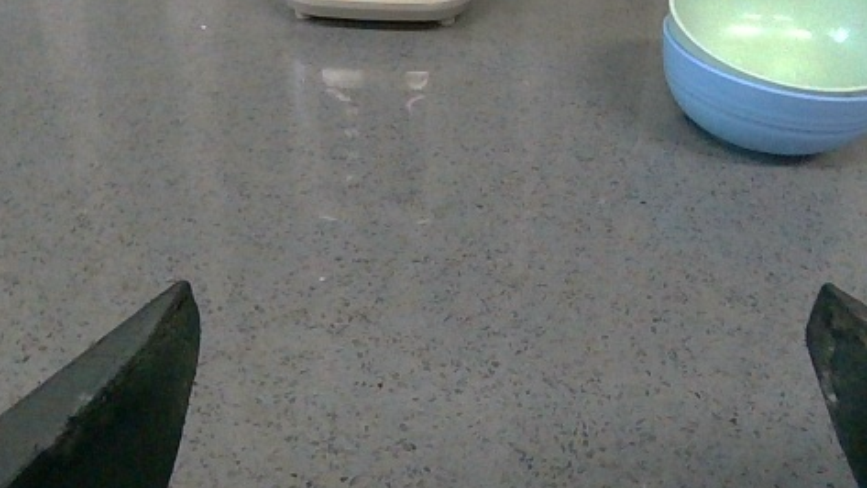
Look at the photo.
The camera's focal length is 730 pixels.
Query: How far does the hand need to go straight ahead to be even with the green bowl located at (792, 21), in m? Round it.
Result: The green bowl located at (792, 21) is 0.36 metres ahead.
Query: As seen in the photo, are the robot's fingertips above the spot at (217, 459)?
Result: Yes.
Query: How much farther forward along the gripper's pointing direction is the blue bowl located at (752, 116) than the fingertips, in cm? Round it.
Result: 27 centimetres.
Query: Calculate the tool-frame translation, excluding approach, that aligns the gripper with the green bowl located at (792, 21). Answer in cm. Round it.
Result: The sideways and vertical offset from the gripper's axis to the green bowl located at (792, 21) is 22 centimetres right and 9 centimetres down.
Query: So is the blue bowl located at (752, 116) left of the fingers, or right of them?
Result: Easy: right.
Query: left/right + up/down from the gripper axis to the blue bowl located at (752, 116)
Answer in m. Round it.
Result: To center the blue bowl located at (752, 116) on the tool axis, the gripper moves 0.16 metres right and 0.10 metres down.
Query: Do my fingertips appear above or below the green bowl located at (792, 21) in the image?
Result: In the image, the fingertips are below the green bowl located at (792, 21).
